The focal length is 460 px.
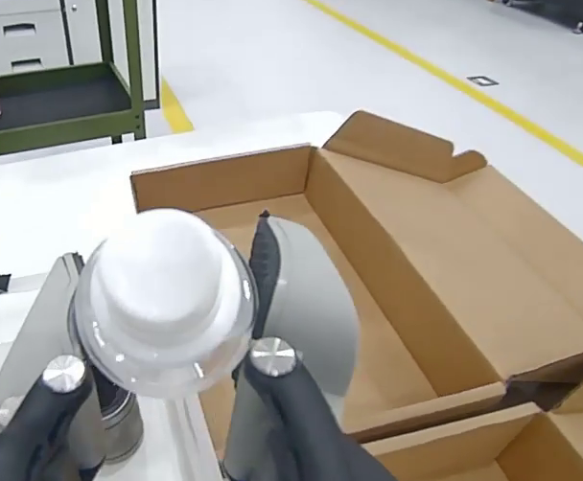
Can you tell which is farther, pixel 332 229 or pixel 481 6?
pixel 481 6

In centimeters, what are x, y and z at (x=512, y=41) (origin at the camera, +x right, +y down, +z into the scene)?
(138.8, -127.0, 324.6)

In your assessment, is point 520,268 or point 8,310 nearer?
point 8,310

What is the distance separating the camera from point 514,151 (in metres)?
2.055

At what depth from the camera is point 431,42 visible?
3060 mm

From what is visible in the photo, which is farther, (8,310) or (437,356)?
(437,356)

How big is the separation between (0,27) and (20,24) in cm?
8.5

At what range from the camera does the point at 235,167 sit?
1.700 ft

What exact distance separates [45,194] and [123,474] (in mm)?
383

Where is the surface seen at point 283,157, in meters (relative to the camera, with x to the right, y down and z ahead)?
(-0.013, -0.095, 0.536)

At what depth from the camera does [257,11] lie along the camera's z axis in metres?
3.272

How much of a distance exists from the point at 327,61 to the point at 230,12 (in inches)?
41.59

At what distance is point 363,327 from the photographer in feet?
1.431

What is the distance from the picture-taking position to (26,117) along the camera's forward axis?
1042mm

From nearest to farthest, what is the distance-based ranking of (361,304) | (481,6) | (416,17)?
1. (361,304)
2. (416,17)
3. (481,6)

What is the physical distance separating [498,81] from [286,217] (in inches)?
98.19

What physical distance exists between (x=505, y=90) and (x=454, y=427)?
8.593 feet

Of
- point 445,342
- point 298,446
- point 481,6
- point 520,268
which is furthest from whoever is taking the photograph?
point 481,6

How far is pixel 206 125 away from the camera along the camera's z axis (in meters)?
1.974

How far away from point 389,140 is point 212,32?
2.699 m

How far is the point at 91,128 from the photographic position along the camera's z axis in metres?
0.991

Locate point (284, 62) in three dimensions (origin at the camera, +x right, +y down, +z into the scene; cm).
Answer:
(-5.4, -98.4, 259.8)

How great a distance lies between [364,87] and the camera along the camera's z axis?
2.431 metres
